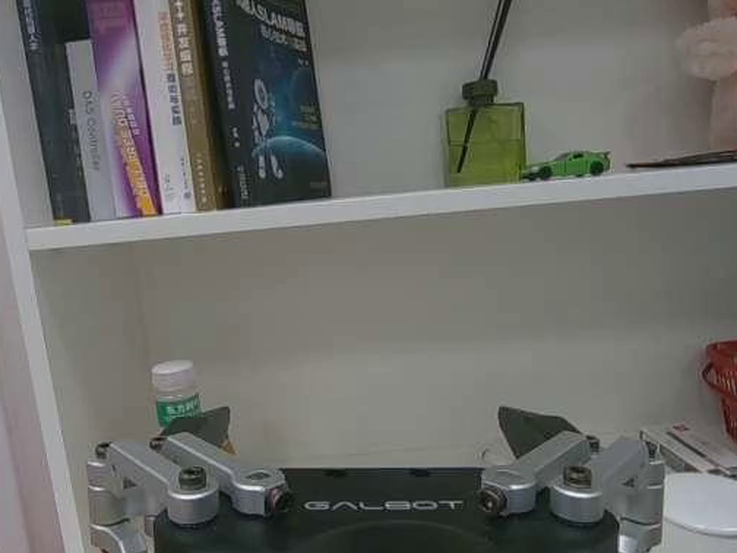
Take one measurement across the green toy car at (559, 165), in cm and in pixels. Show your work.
Physical size: about 7.3 cm
Opposite edges: (526, 168), (611, 162)
Size in the image = sqrt((611 - 526)^2 + (168 - 162)^2) = 85 px
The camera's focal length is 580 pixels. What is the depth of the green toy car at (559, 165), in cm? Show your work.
Depth = focal length * physical size / size in the image = 580 * 7.3 / 85 = 49.8 cm
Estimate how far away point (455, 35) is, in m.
0.677
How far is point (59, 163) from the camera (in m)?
0.533
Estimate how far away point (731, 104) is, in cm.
60.5
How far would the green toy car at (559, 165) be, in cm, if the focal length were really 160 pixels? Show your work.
Depth = focal length * physical size / size in the image = 160 * 7.3 / 85 = 13.7 cm
